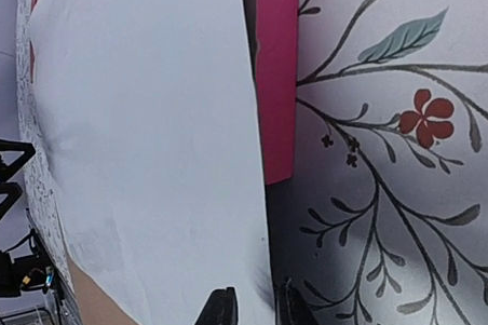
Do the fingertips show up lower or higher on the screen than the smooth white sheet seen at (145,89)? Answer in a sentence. In the picture, the fingertips appear lower than the smooth white sheet seen at (145,89).
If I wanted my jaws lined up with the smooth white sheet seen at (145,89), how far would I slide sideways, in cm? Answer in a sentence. Compared with the fingertips, the smooth white sheet seen at (145,89) sits off to the side by 5.4cm left.
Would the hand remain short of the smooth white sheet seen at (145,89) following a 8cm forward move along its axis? yes
